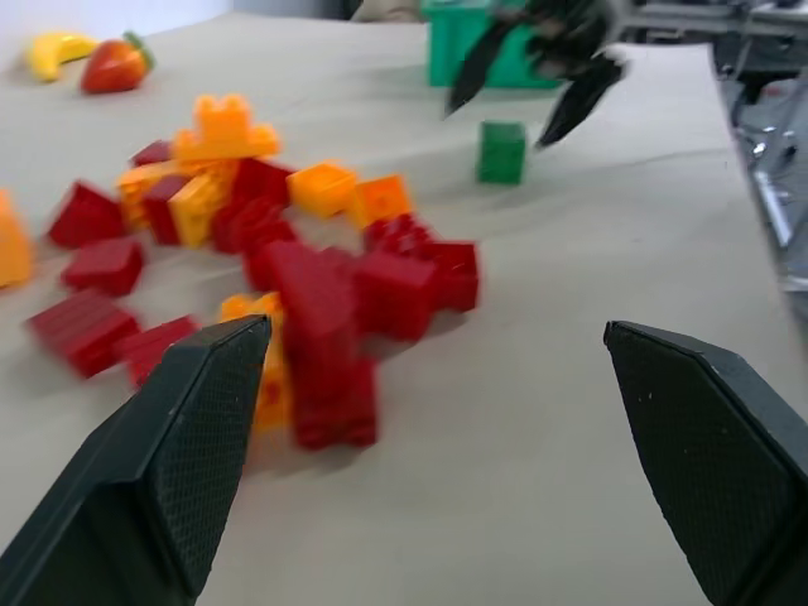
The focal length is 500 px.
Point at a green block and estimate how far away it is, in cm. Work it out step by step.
Position in the image: (503, 139)
Opposite edges: (500, 182), (503, 123)
Size in the image = sqrt((503 - 500)**2 + (182 - 123)**2) = 59 px
Actual size ~ 4.1 cm
Depth = focal length * actual size / size in the image = 500 * 4.1 / 59 = 34.7 cm
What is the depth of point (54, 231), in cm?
27.8
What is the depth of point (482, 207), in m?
0.313
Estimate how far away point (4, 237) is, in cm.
24.2
